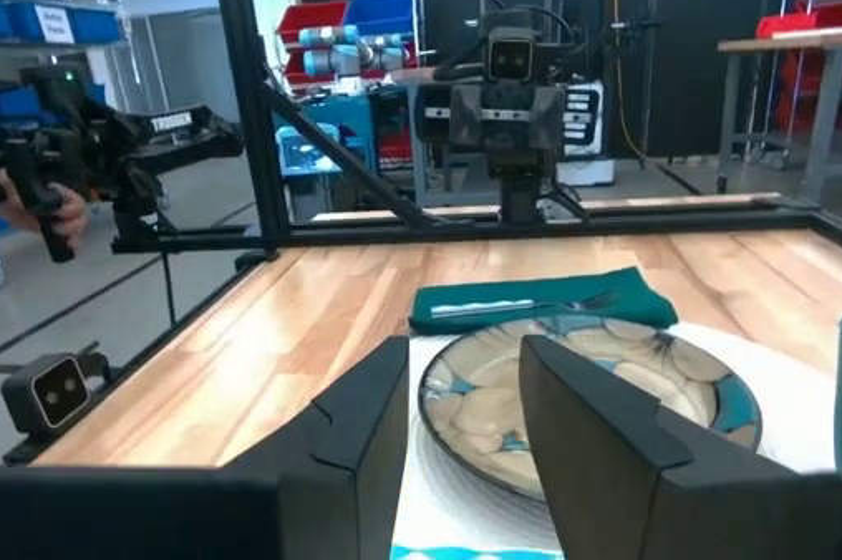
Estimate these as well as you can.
How far do I need to slide sideways to line up with the plate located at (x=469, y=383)? In centimeters, please. The lateral offset of the plate from the gripper fingertips is 3.2 centimetres to the right.
How much further along its pointing direction must the tool tip go to reach the level of the plate? In centimeters, please. To be level with the plate, the gripper must still advance 25.1 centimetres.
For the gripper to line up with the plate, what vertical move in the gripper's frame is needed? In centimeters, please. To bring the jaws onto the plate vertically in the wrist view, the gripper should travel 16.9 centimetres down.
